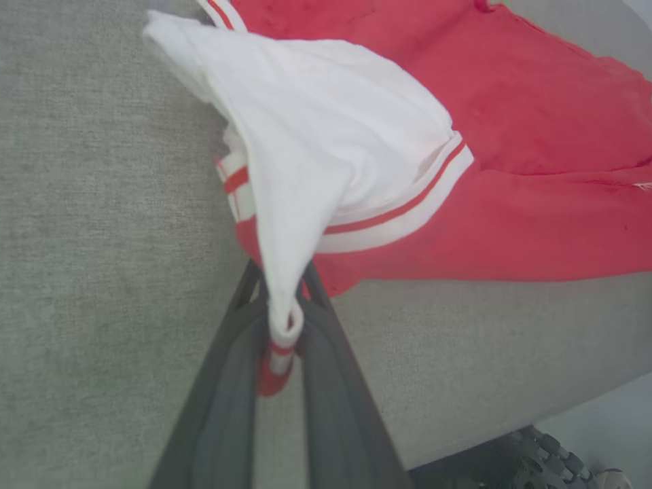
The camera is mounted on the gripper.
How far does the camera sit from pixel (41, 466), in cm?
12.2 centimeters
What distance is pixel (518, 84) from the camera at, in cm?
27.0 centimeters
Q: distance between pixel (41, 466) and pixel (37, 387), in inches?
1.2 inches
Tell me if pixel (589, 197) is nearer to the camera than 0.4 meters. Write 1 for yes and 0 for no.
1
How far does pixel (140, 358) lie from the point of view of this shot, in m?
0.144 meters
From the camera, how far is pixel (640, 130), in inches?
12.5 inches
